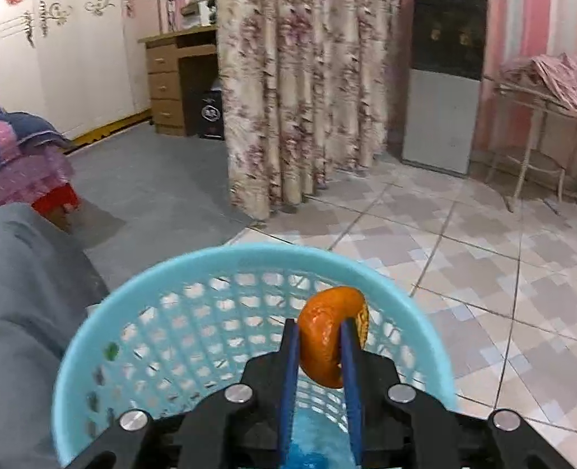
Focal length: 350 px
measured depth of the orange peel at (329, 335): 0.11 m
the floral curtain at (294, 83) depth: 1.05 m
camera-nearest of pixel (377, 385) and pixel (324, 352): pixel (377, 385)
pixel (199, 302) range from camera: 0.29 m
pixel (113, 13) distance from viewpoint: 2.14 m
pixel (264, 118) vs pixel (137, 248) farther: pixel (137, 248)
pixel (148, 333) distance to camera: 0.27 m
